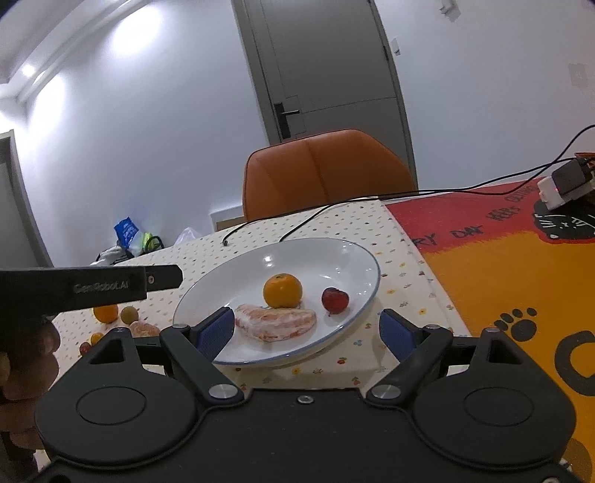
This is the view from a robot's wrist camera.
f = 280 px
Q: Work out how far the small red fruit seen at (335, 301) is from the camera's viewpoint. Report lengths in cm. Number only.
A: 24.5
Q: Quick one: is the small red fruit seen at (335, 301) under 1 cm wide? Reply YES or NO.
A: NO
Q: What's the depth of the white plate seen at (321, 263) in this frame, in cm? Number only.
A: 32.3
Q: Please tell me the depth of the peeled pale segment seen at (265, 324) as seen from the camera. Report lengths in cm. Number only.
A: 23.4
